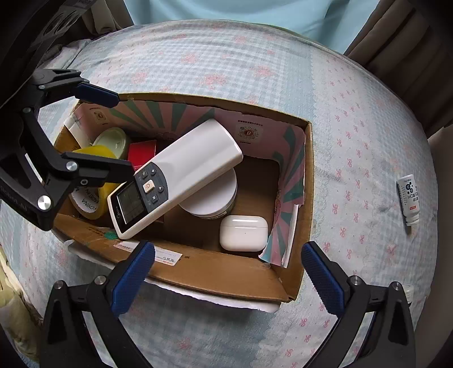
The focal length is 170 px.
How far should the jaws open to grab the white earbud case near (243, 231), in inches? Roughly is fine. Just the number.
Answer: 2
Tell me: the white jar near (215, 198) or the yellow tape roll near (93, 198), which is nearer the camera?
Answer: white jar
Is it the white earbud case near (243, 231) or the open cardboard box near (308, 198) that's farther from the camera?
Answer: white earbud case
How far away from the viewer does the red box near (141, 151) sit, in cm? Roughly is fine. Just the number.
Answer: 20
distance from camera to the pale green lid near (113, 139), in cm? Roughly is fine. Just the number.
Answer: 20
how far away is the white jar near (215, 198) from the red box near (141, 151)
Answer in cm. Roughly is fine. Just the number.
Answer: 11
